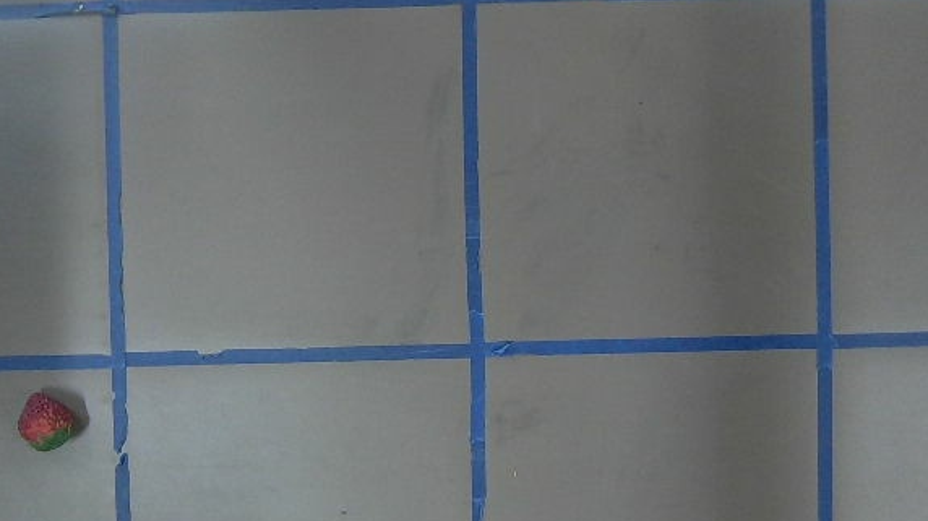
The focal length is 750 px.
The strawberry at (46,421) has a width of 0.032 m.
